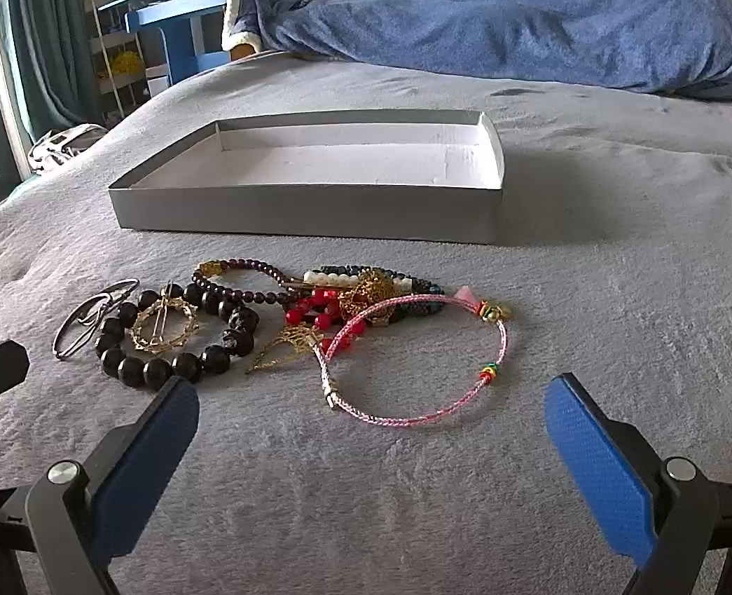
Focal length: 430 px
Operator: Looking at this photo, what's the depth of pixel (120, 583)? Use inches. Round it.
Robot: The depth is 4 inches.
Operator: Which is more close to camera, pixel (626, 298) or pixel (630, 499)?
Robot: Should be pixel (630, 499).
Operator: please estimate depth for pixel (617, 153)
Use inches. Round it.
Robot: Roughly 15 inches from the viewpoint.
Operator: how far away is pixel (293, 287) from the camera in this shot
Use inches. Round it.
Robot: Close to 8 inches.
Operator: Is it pixel (333, 476) or pixel (390, 68) that's farther from the camera?
Robot: Looks like pixel (390, 68).
